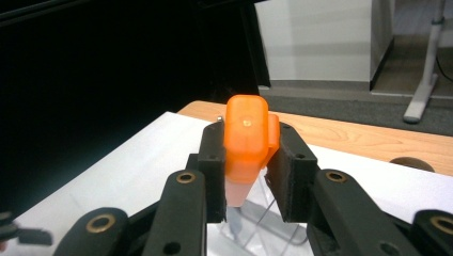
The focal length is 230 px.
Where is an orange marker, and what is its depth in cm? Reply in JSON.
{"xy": [252, 126], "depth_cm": 8.4}
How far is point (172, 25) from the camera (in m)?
1.335
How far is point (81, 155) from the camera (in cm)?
107.1
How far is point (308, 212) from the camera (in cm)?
7.8
